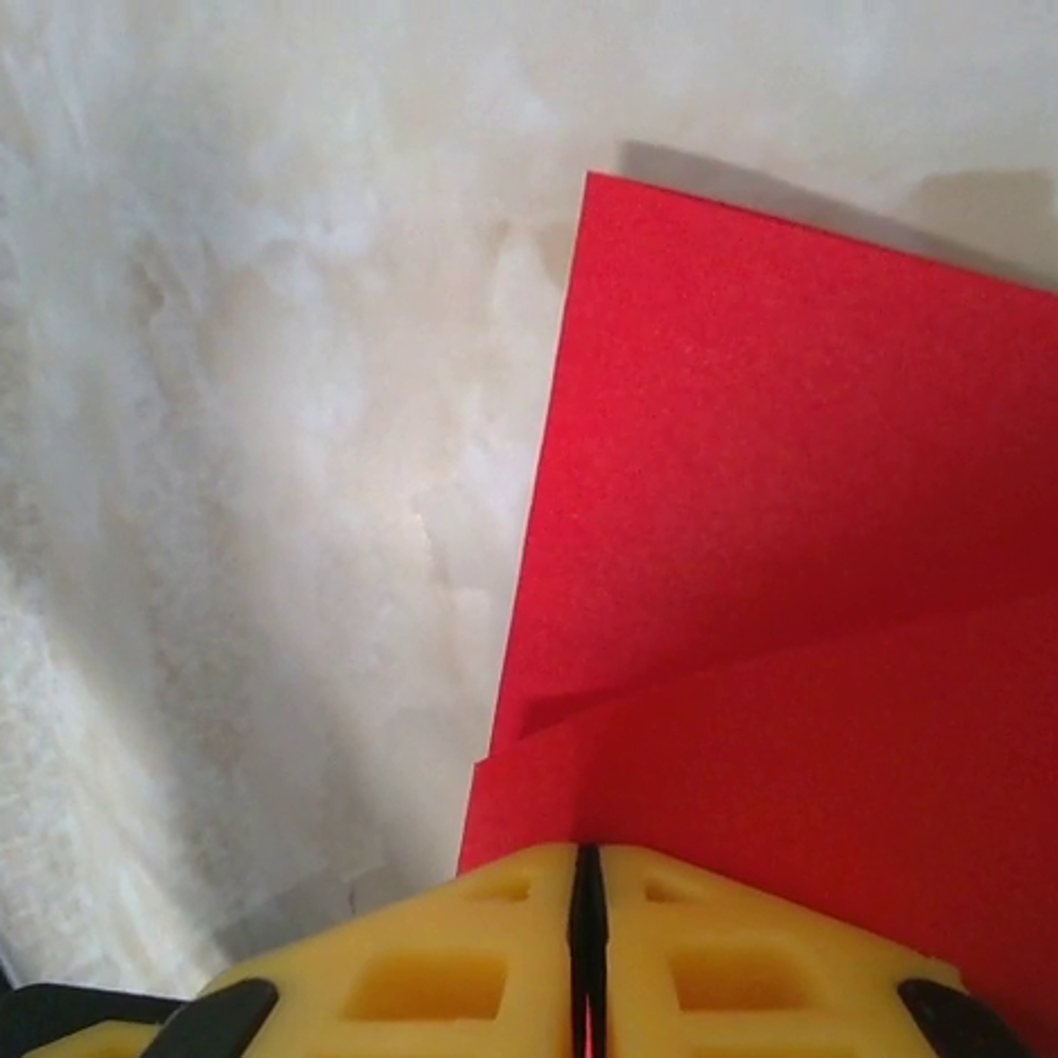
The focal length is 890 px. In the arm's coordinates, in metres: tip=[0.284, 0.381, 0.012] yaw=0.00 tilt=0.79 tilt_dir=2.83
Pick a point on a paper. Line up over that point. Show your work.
Paper: at (912, 614)
Spot straight below the gripper: (595, 886)
Offset right in the image ≈ 0.032 m
Offset up in the image ≈ 0.037 m
Image right, in the arm's axes = (cos(yaw), sin(yaw)) = (cos(0.00), sin(0.00)) = (1.000, 0.000)
Image up, in the arm's axes = (-sin(yaw), cos(yaw)) = (0.000, 1.000)
Move = offset right · image right + offset up · image up = 0.032 · (1.000, 0.000) + 0.037 · (0.000, 1.000) = (0.032, 0.037) m
New position = tip + move = (0.284, 0.381) + (0.032, 0.037) = (0.316, 0.418) m
Length of the move = √(0.032² + 0.037²) = 0.049 m
Already lined up (within 0.02 m)? 0.049 ≥ 0.02, so no
